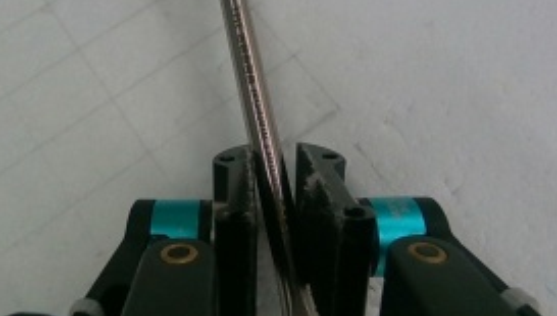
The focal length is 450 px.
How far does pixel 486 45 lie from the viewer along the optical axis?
0.13 meters

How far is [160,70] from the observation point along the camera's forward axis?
0.396 ft

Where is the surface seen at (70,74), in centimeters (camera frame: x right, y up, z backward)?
(-5.8, 2.4, -11.9)

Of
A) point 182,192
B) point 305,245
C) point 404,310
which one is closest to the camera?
point 404,310

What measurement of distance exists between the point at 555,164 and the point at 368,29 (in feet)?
0.19

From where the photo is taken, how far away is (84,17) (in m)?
0.12

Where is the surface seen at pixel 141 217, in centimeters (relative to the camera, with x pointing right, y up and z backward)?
(-2.5, -1.1, -7.7)

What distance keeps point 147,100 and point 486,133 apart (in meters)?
0.09

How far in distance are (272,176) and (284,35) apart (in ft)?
0.16

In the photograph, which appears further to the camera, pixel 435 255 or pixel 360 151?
pixel 360 151

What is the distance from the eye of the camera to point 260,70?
0.11 metres

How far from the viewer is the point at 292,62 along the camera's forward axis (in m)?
0.12

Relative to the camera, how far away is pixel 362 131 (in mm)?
118

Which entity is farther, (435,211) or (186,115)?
(186,115)

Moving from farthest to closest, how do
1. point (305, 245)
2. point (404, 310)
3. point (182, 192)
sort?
point (182, 192) > point (305, 245) > point (404, 310)

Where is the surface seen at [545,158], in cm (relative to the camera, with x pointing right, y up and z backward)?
(6.6, 0.0, -11.8)

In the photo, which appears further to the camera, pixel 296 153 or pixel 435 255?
pixel 296 153

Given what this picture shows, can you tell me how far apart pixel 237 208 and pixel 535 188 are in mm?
82

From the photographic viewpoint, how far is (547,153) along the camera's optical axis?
0.12 m

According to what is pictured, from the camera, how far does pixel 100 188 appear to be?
11.0cm

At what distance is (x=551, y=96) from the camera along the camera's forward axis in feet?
0.41
